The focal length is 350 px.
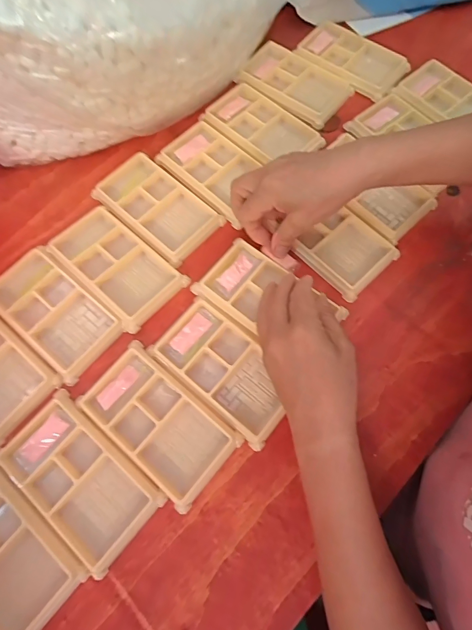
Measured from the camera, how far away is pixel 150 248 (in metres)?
0.374

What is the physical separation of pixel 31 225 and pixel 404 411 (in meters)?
0.429

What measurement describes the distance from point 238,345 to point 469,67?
47.0 cm

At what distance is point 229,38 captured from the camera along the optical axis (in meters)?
0.367

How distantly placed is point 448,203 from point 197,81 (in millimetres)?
310

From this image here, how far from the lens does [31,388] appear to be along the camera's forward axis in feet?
1.103

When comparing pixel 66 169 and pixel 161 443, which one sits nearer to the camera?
pixel 161 443

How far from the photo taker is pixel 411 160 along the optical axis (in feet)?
0.922

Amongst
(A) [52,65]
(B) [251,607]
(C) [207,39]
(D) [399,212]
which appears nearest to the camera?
(B) [251,607]

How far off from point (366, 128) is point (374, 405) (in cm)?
32.3

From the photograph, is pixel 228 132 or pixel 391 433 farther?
pixel 228 132

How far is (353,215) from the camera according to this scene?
37.9cm

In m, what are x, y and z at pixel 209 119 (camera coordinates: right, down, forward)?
(-0.032, -0.237, 0.426)

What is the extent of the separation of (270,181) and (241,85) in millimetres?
223

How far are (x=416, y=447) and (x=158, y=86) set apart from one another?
1.394ft

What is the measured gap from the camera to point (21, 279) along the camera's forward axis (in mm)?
362

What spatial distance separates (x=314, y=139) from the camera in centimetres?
42.0

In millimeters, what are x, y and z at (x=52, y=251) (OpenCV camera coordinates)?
(-191, -66, 366)

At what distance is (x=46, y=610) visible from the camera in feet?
0.877

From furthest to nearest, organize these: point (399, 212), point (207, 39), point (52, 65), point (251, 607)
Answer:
point (399, 212) > point (207, 39) > point (52, 65) > point (251, 607)

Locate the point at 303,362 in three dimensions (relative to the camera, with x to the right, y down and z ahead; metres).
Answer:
(0.050, 0.035, 0.260)

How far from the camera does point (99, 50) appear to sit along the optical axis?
0.304m

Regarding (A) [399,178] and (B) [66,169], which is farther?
(B) [66,169]
